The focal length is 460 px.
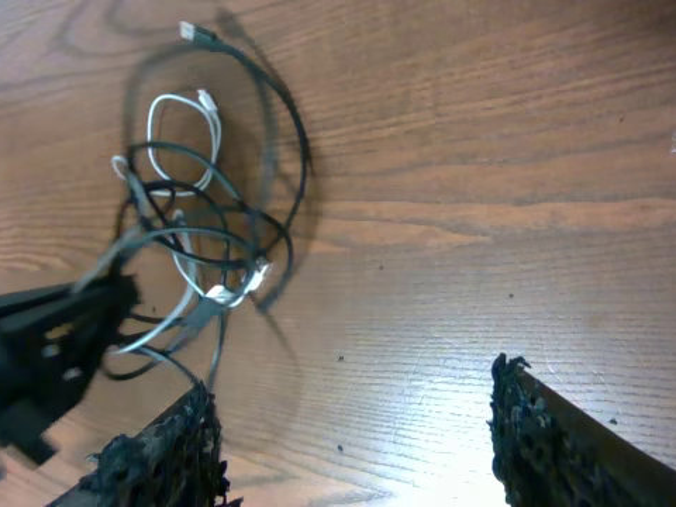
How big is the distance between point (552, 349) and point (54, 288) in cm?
30.7

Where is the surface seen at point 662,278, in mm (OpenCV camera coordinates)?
(177, 13, 245)

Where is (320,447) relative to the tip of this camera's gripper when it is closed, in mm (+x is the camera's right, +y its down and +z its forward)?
(-14, 117, 262)

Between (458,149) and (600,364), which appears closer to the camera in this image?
(600,364)

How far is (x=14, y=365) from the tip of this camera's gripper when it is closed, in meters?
0.216

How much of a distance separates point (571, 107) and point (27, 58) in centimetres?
58.5

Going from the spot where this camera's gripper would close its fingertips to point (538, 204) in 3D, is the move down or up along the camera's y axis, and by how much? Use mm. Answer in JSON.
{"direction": "up", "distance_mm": 64}

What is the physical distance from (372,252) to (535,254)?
0.109m

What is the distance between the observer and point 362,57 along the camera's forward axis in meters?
0.326

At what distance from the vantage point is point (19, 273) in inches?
22.01

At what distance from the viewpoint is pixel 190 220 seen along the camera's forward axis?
41.3 cm

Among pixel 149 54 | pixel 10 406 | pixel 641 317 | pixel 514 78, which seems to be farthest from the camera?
pixel 149 54

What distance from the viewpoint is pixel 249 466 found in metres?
0.393

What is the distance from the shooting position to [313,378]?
1.172ft

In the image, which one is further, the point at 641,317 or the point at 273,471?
the point at 273,471

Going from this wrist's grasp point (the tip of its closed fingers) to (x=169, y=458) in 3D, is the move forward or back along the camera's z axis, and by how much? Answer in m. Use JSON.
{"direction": "back", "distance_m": 0.018}

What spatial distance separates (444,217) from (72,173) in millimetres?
415

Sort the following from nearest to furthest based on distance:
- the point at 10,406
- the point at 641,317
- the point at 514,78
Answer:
1. the point at 10,406
2. the point at 641,317
3. the point at 514,78

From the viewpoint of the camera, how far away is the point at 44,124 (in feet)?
1.705

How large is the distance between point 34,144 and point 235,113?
0.308 metres

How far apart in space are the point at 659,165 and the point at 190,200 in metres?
0.349

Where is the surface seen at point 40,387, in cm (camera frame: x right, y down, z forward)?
(-16.1, 7.3, 24.6)

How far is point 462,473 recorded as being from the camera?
0.303m

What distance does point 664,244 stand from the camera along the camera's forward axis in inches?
9.61

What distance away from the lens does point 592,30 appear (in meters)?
0.256

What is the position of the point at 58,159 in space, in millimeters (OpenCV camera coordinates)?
(-313, -105, 510)

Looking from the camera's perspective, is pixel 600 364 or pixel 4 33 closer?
pixel 600 364
